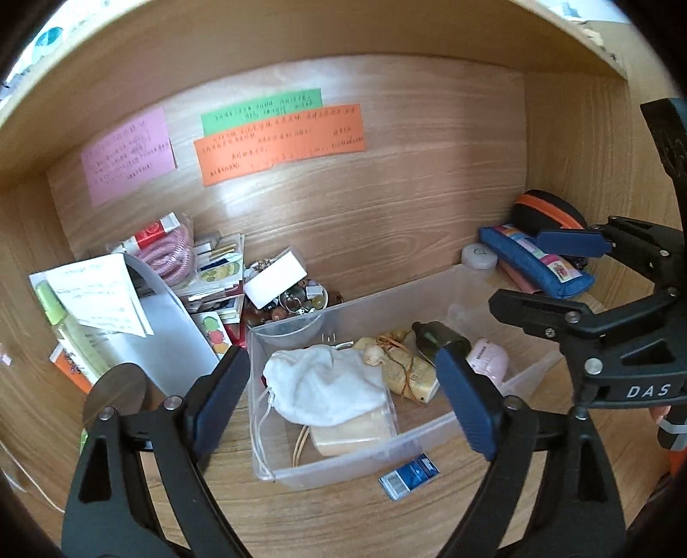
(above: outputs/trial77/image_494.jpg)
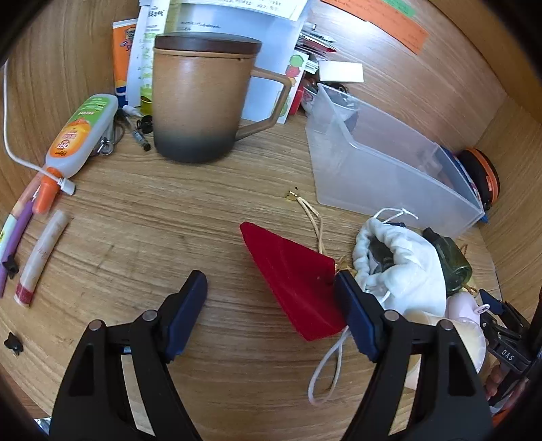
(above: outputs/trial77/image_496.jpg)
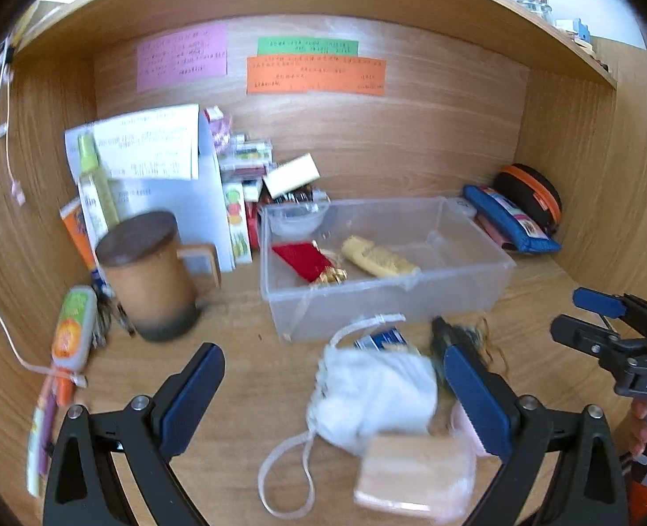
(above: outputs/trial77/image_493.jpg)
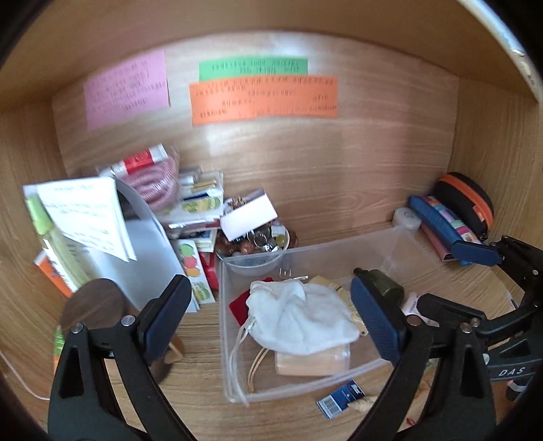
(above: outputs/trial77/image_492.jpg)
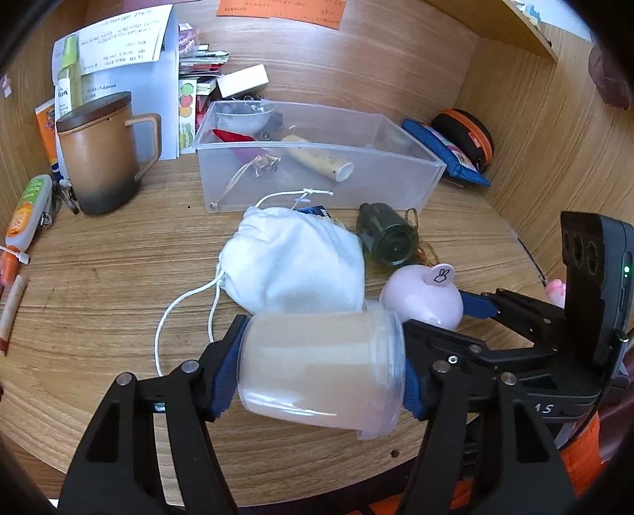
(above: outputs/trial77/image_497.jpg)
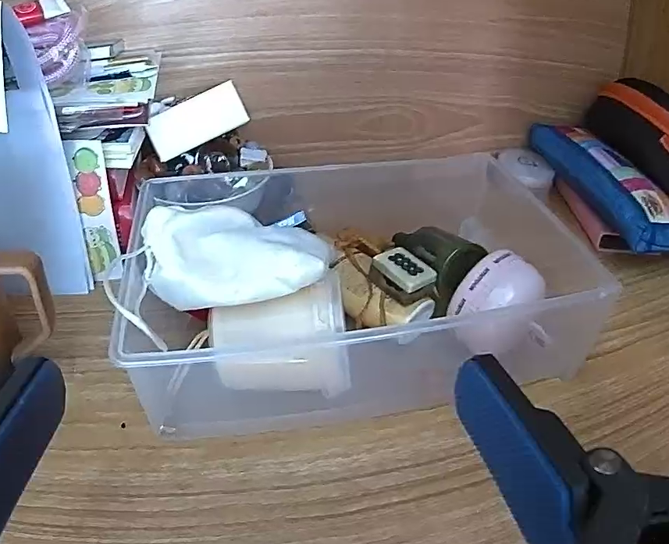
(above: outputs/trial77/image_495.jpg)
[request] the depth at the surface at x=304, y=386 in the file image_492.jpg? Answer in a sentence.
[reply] The distance between the lens and the surface at x=304, y=386 in the file image_492.jpg is 0.117 m.
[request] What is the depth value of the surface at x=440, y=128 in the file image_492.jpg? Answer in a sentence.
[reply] The surface at x=440, y=128 in the file image_492.jpg lies at roughly 0.298 m from the camera.
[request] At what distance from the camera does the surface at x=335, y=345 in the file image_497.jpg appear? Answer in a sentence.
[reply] Along the camera's viewing axis, the surface at x=335, y=345 in the file image_497.jpg is 0.087 m out.
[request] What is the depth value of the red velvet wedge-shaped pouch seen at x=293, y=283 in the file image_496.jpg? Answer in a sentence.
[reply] The camera sees the red velvet wedge-shaped pouch seen at x=293, y=283 in the file image_496.jpg at a depth of 0.101 m.
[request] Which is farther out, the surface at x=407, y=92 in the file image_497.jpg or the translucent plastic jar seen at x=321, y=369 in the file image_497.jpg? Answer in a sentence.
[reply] Between the translucent plastic jar seen at x=321, y=369 in the file image_497.jpg and the surface at x=407, y=92 in the file image_497.jpg, the one that lies farther from the camera is the surface at x=407, y=92 in the file image_497.jpg.
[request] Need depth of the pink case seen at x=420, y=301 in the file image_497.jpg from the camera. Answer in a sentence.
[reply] The pink case seen at x=420, y=301 in the file image_497.jpg lies at roughly 0.144 m from the camera.
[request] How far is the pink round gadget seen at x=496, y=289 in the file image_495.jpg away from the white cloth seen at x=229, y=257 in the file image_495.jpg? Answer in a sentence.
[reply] From the pink round gadget seen at x=496, y=289 in the file image_495.jpg to the white cloth seen at x=229, y=257 in the file image_495.jpg it is 0.140 m.
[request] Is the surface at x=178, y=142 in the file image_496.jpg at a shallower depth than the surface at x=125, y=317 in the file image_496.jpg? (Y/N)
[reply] N.
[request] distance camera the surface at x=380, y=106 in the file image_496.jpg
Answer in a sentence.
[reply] The surface at x=380, y=106 in the file image_496.jpg appears at a camera distance of 0.338 m.
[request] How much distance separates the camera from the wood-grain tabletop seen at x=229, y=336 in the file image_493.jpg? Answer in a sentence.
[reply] The z-distance from the camera to the wood-grain tabletop seen at x=229, y=336 in the file image_493.jpg is 0.261 m.
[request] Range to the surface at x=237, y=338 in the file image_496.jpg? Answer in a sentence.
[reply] The distance between the lens and the surface at x=237, y=338 in the file image_496.jpg is 0.108 m.
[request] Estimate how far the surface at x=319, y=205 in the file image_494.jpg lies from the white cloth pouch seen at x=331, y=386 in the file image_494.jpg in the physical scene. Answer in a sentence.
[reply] Between the white cloth pouch seen at x=331, y=386 in the file image_494.jpg and the surface at x=319, y=205 in the file image_494.jpg, the distance is 0.233 m.
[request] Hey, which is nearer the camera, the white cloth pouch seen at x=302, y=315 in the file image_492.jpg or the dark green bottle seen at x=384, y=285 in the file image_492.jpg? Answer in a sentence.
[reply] In the depth comparison of the white cloth pouch seen at x=302, y=315 in the file image_492.jpg and the dark green bottle seen at x=384, y=285 in the file image_492.jpg, the closer one is the white cloth pouch.
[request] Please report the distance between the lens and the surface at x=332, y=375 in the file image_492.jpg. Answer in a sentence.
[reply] Judging by eye, the surface at x=332, y=375 in the file image_492.jpg is 0.145 m from the camera.
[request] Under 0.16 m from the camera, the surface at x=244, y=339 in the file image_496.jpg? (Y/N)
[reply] Y.
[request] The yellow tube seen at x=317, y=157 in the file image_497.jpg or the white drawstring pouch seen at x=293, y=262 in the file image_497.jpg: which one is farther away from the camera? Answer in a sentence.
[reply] When the yellow tube seen at x=317, y=157 in the file image_497.jpg and the white drawstring pouch seen at x=293, y=262 in the file image_497.jpg are compared by camera distance, the farther is the yellow tube.
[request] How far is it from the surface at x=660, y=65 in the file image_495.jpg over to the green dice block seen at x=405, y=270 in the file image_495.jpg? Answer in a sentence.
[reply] In the real scene, the surface at x=660, y=65 in the file image_495.jpg and the green dice block seen at x=405, y=270 in the file image_495.jpg are separated by 0.388 m, point to point.
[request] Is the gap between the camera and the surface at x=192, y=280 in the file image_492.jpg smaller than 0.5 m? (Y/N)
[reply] Y.
